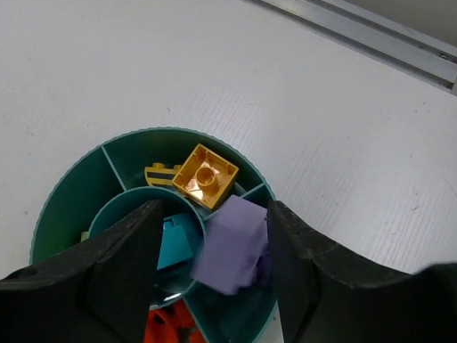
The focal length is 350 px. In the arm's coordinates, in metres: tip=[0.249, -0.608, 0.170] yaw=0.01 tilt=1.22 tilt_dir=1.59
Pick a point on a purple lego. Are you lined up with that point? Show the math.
Purple lego: at (236, 235)
Where the gripper would land if lowered vertically: (218, 223)
Gap right in the image: about 0.010 m
Gap up in the image: about -0.006 m
Image right, in the arm's axes = (cos(yaw), sin(yaw)) = (cos(0.01), sin(0.01)) = (1.000, 0.010)
Image up, in the arm's axes = (-sin(yaw), cos(yaw)) = (-0.010, 1.000)
Move = gap right * image right + gap up * image up = 0.010 * (1.000, 0.010) + (-0.006) * (-0.010, 1.000) = (0.010, -0.006) m
Target = tip + move = (0.249, -0.608) + (0.010, -0.006) = (0.259, -0.614) m
Length of the move = sqrt(0.010^2 + (-0.006)^2) = 0.012 m
Lined up (within 0.02 m)? 0.012 < 0.02, so yes
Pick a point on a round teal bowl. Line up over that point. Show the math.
Round teal bowl: at (103, 186)
Where the gripper would land if lowered vertically: (218, 223)
Gap right in the image: about -0.085 m
Gap up in the image: about 0.036 m
Image right, in the arm's axes = (cos(yaw), sin(yaw)) = (cos(0.01), sin(0.01)) = (1.000, 0.010)
Image up, in the arm's axes = (-sin(yaw), cos(yaw)) = (-0.010, 1.000)
Move = gap right * image right + gap up * image up = -0.085 * (1.000, 0.010) + 0.036 * (-0.010, 1.000) = (-0.085, 0.035) m
Target = tip + move = (0.249, -0.608) + (-0.085, 0.035) = (0.164, -0.573) m
Length of the move = sqrt((-0.085)^2 + 0.035^2) = 0.092 m
Lined up already (within 0.02 m)? 0.092 >= 0.02, so no
